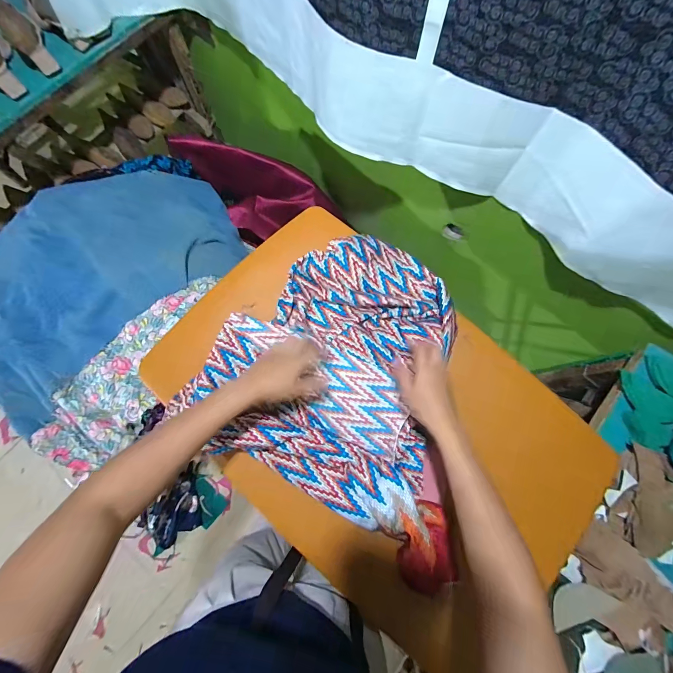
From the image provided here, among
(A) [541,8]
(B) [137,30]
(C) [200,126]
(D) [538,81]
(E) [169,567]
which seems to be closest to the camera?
(A) [541,8]

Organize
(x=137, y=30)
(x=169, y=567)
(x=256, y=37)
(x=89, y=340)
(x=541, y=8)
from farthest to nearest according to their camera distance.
1. (x=169, y=567)
2. (x=137, y=30)
3. (x=256, y=37)
4. (x=89, y=340)
5. (x=541, y=8)

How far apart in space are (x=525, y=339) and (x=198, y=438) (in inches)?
45.04

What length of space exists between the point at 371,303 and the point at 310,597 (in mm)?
486

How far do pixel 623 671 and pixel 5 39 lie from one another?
1902 mm

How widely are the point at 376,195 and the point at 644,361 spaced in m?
0.85

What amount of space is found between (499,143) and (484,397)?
524mm

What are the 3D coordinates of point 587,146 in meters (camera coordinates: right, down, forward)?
(0.436, -0.330, 0.564)

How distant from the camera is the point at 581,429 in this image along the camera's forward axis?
1.892 ft

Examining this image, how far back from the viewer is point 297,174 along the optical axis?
45.42 inches

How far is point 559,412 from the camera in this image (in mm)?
608

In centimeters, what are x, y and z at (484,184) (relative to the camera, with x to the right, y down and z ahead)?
(33.7, -34.8, 74.1)

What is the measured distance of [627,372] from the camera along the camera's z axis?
688mm

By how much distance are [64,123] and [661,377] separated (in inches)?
96.80

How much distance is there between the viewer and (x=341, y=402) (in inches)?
21.96

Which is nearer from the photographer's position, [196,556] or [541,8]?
[541,8]

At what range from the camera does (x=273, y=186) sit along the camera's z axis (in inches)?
45.78

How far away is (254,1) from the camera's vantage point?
74.9cm

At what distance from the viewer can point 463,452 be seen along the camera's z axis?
406mm

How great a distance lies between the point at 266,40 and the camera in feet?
2.64

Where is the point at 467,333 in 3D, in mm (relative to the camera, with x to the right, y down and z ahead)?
(289, -7, 718)

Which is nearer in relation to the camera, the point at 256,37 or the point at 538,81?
the point at 538,81

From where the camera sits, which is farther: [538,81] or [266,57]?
[266,57]
